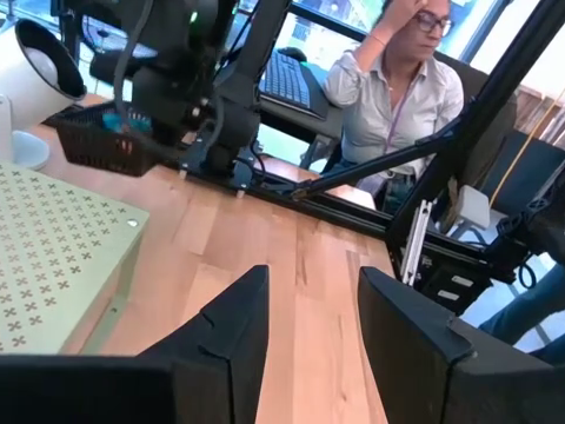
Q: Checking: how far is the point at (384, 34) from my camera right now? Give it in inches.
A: 40.2 in
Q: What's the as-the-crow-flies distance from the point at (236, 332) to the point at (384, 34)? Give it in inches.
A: 43.7 in
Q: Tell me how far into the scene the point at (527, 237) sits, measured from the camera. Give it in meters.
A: 0.731 m
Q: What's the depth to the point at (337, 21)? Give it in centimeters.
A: 308.4 cm
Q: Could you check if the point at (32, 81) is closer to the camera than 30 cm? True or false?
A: false
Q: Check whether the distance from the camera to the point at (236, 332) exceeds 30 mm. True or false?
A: true
